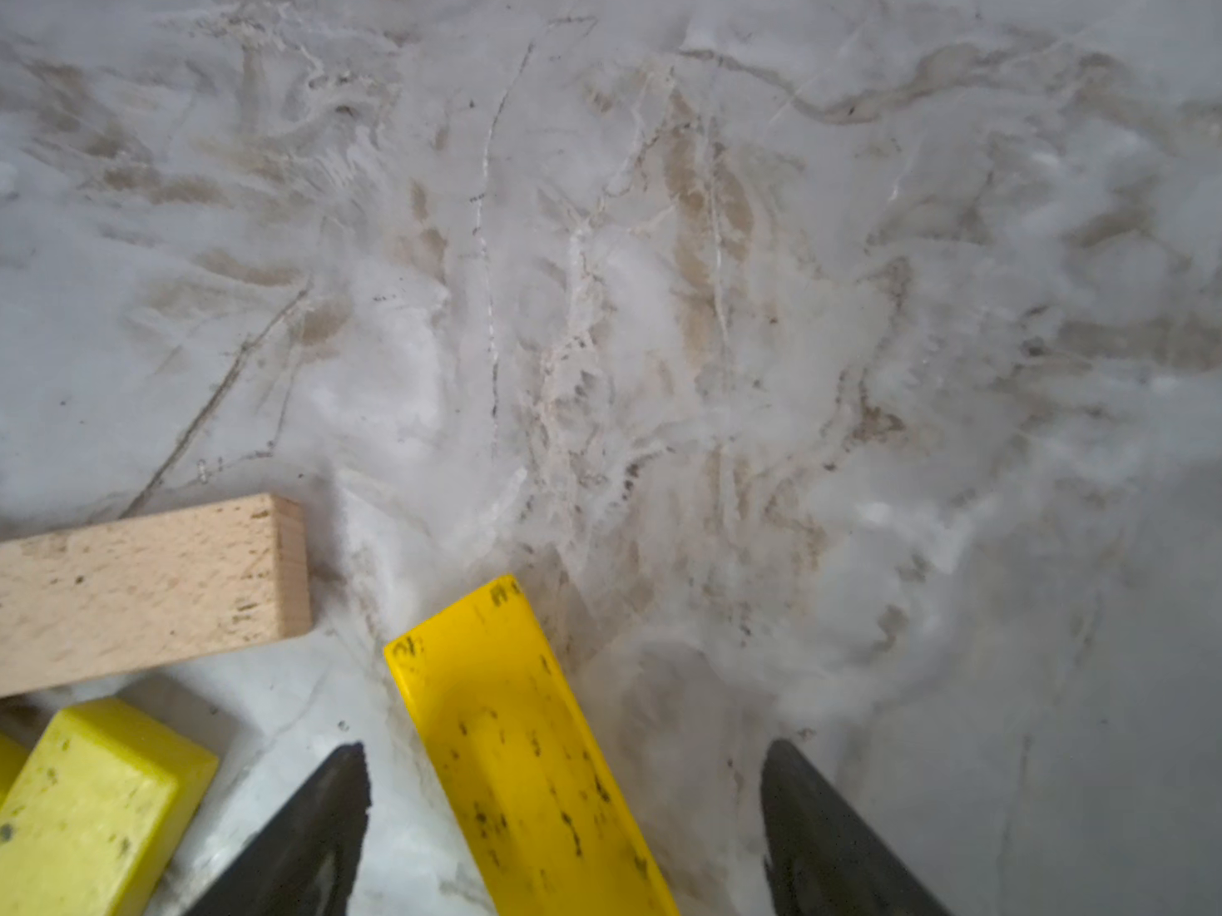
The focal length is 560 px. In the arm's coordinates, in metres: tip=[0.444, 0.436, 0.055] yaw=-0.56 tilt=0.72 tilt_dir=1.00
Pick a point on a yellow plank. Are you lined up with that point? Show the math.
Yellow plank: pixel (495, 669)
Spot straight below the gripper: (568, 756)
Gap right in the image ≈ -0.014 m
Gap up in the image ≈ 0.015 m
Image right, in the arm's axes = (cos(yaw), sin(yaw)) = (cos(-0.56), sin(-0.56)) = (0.847, -0.531)
Image up, in the arm's axes = (-sin(yaw), cos(yaw)) = (0.531, 0.847)
Move = gap right · image right + gap up · image up = -0.014 · (0.847, -0.531) + 0.015 · (0.531, 0.847) = (-0.004, 0.020) m
New position = tip + move = (0.444, 0.436) + (-0.004, 0.020) = (0.440, 0.456) m
Distance to move = √((-0.004)² + 0.020²) = 0.02040 m
Lined up (within 0.02 m)? 0.02040 ≥ 0.02, so no
